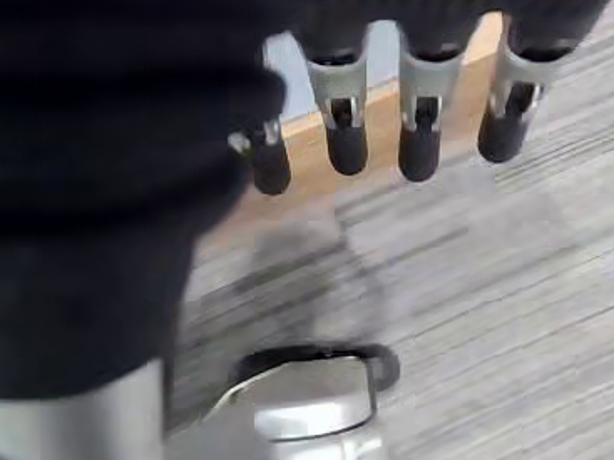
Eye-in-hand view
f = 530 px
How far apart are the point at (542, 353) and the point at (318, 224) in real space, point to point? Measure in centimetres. 28.7 centimetres
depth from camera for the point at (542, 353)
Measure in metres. 0.563 metres
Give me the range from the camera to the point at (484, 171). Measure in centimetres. 59.9 centimetres
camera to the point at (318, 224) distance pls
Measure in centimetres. 60.0 centimetres
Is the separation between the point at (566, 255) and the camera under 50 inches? Yes
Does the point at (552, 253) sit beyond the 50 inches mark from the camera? No
